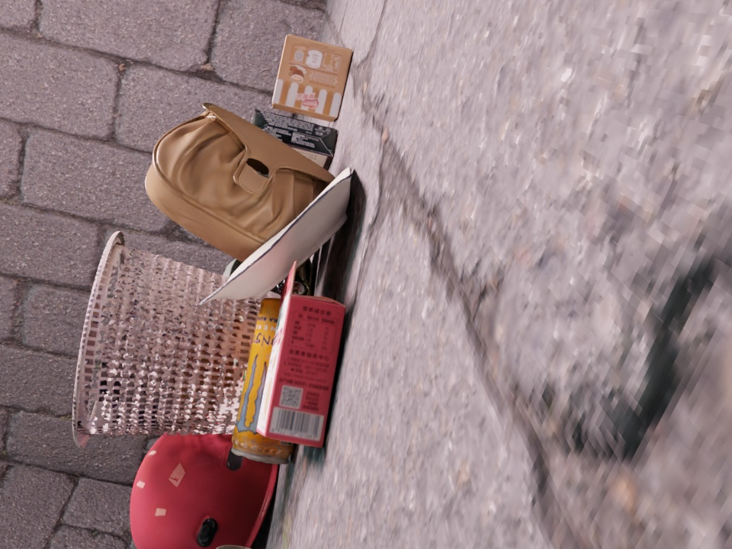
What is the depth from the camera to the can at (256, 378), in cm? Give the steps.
Edges: (272, 298), (260, 462)
Actual size parallel to the image plane ≈ 15.2 cm
Size in the image = √((272 − 260)² + (462 − 298)²) = 164 px
Focal length ≈ 700 px
Distance from the camera = focal length × actual size / size in the image = 700 × 15.2 / 164 = 64.9 cm
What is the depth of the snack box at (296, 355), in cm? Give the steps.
Edges: (295, 262), (265, 437)
Actual size parallel to the image plane ≈ 13.7 cm
Size in the image = √((295 − 265)² + (437 − 262)²) = 178 px
Distance from the camera = focal length × actual size / size in the image = 700 × 13.7 / 178 = 53.9 cm
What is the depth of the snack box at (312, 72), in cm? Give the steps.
Edges: (320, 41), (303, 114)
Actual size parallel to the image plane ≈ 10.5 cm
Size in the image = √((320 − 303)² + (114 − 41)²) = 75 px
Distance from the camera = focal length × actual size / size in the image = 700 × 10.5 / 75 = 98.0 cm
